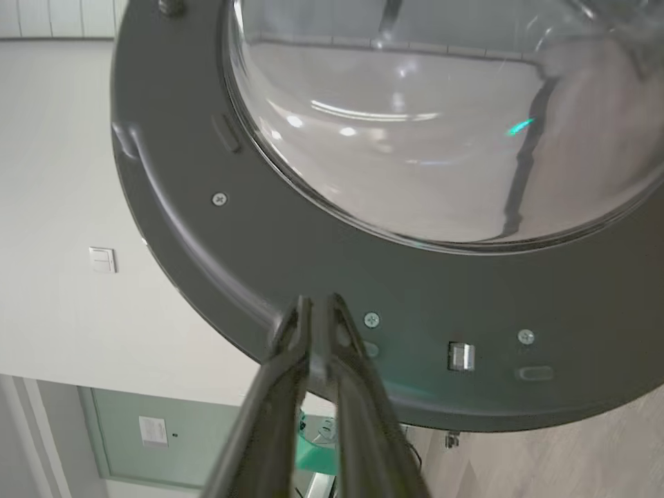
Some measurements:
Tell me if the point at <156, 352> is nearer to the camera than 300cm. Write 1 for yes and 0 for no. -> 1
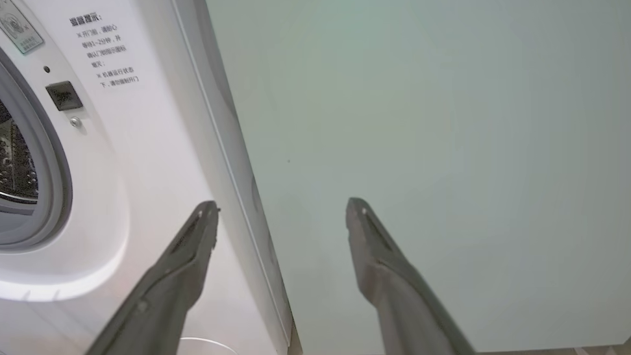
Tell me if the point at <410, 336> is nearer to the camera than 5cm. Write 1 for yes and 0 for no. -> 0
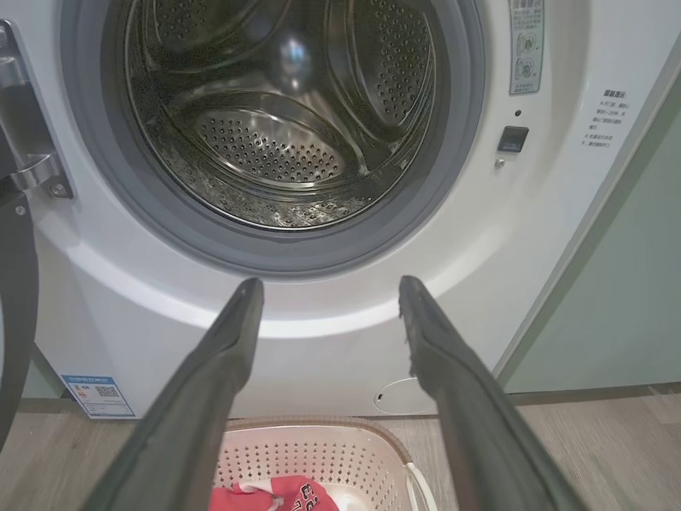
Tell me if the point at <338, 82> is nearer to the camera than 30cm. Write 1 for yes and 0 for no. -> 0
